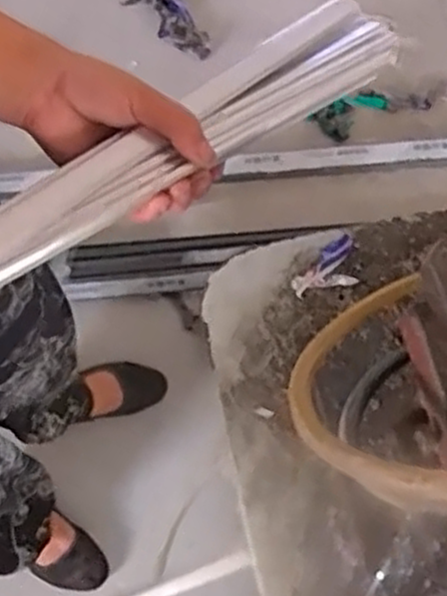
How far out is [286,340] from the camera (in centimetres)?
56.7

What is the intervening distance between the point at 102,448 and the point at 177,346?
0.247m

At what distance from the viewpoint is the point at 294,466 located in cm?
54.0

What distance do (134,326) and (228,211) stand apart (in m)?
0.290

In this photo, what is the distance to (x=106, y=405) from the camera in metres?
1.354

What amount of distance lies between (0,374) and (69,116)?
0.401 metres

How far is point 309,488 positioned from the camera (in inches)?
21.02

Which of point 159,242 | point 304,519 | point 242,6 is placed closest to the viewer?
point 304,519

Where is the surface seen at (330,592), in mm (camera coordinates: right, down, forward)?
(69, 188, 507)

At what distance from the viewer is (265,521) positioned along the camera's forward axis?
1.719 ft

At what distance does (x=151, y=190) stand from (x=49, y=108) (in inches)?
3.18

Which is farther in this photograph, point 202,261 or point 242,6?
point 242,6

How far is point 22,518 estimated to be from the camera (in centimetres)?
116.1

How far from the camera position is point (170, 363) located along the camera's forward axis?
1443mm

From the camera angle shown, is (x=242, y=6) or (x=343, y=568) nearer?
(x=343, y=568)

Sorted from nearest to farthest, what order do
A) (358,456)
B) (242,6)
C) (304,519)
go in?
(358,456) < (304,519) < (242,6)

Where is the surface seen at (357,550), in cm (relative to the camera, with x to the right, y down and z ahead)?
(8.8, 16.5, 51.7)

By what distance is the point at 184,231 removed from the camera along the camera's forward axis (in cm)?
149.8

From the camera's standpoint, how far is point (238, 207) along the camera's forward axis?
4.923ft

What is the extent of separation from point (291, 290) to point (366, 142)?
3.526 feet

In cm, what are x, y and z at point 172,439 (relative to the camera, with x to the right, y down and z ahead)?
(-9.5, 26.1, 144.6)

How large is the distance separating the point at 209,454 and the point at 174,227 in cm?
44.0

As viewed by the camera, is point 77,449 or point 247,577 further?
point 77,449
